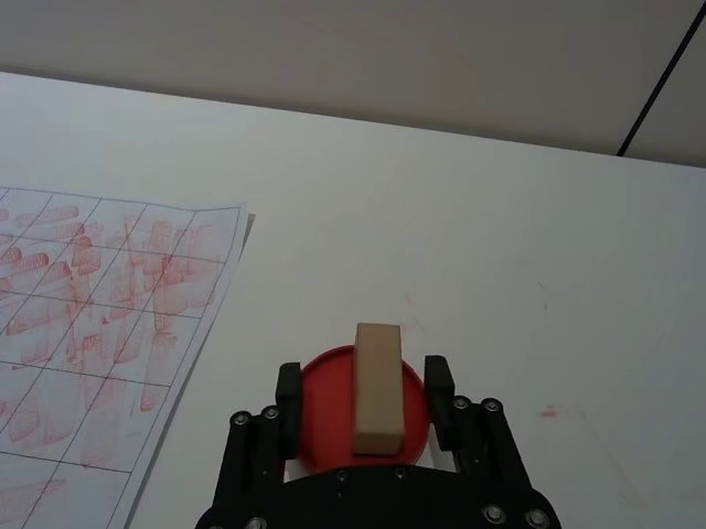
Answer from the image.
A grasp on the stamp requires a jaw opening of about 0.7 in.
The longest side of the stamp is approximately 1.9 in.
